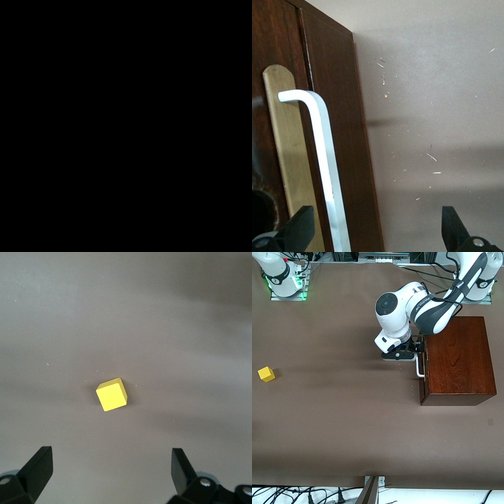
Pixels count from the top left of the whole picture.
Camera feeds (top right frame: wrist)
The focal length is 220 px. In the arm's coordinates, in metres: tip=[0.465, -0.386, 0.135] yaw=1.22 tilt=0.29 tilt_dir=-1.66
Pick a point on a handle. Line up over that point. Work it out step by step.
Handle: at (326, 157)
Spot straight below the gripper: (414, 159)
Gap right in the image: about -0.034 m
Gap up in the image: about 0.045 m
Image right, in the arm's axes = (cos(yaw), sin(yaw)) = (cos(1.22), sin(1.22)) = (0.344, 0.939)
Image up, in the arm's axes = (-sin(yaw), cos(yaw)) = (-0.939, 0.344)
Move = gap right * image right + gap up * image up = -0.034 * (0.344, 0.939) + 0.045 * (-0.939, 0.344) = (-0.054, -0.016) m
Target = tip + move = (0.465, -0.386) + (-0.054, -0.016) = (0.411, -0.402) m
Length of the move = sqrt((-0.054)^2 + (-0.016)^2) = 0.056 m
Lined up already (within 0.02 m)? 0.056 >= 0.02, so no
